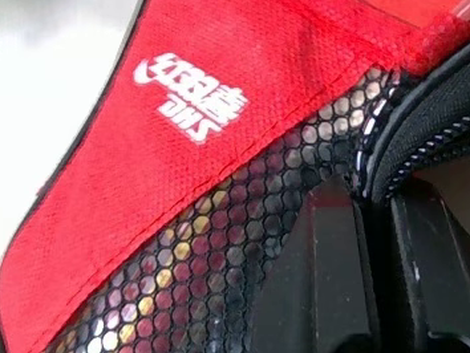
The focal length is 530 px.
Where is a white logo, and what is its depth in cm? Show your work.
Position in the image: (202, 104)
Endpoints: (165, 116), (203, 72)
Apparent size = √((203 - 165)² + (116 - 72)²) = 58 px
Real size ≈ 1.4 cm
Distance = focal length · real size / apparent size = 530 · 1.4 / 58 = 12.8 cm
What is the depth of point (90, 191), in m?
0.127
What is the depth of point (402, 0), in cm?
10.6
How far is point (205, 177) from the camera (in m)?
0.110
